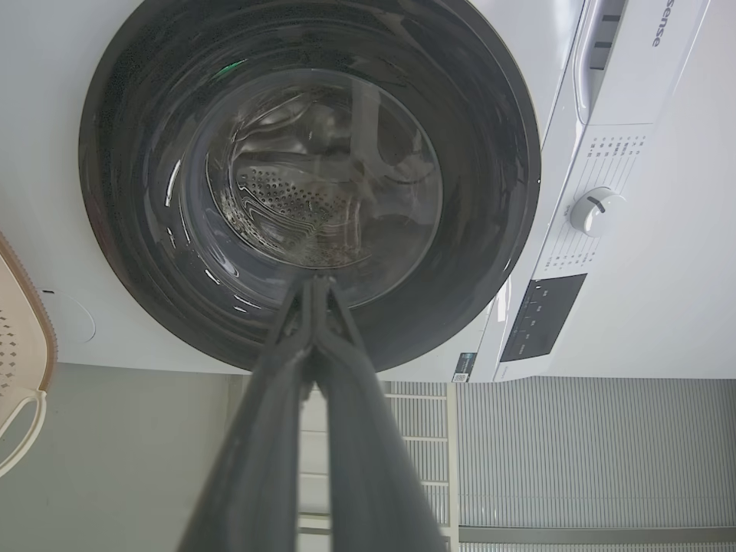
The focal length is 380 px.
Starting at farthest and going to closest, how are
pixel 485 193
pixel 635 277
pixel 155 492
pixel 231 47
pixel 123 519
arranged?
1. pixel 155 492
2. pixel 123 519
3. pixel 635 277
4. pixel 485 193
5. pixel 231 47

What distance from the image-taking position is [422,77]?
36.0 cm

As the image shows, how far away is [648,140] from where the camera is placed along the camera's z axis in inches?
17.58

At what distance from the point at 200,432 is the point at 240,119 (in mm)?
1267

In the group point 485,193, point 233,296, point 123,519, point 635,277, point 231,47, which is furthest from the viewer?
point 123,519

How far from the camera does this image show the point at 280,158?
1.501 feet

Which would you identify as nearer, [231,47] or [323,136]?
[231,47]

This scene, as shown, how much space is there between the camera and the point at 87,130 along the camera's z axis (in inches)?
13.66

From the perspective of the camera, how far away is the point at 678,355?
0.70 metres

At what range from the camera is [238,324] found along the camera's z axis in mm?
495

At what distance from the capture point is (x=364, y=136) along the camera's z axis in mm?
427

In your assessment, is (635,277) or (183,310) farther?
(635,277)

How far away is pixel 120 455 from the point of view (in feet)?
2.73

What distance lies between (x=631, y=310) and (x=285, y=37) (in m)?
0.63

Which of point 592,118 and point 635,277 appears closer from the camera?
point 592,118

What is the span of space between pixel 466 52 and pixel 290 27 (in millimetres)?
160

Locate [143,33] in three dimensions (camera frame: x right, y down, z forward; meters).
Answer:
(-0.202, -0.221, 0.307)

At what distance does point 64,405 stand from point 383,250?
2.217 feet

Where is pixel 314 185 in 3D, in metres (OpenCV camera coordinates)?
(-0.069, -0.116, 0.478)

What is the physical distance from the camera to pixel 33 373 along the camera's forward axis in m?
0.43

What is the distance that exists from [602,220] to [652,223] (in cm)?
10.5

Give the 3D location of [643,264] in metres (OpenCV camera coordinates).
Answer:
(0.387, -0.017, 0.568)

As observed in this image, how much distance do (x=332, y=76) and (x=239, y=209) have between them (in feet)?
0.71
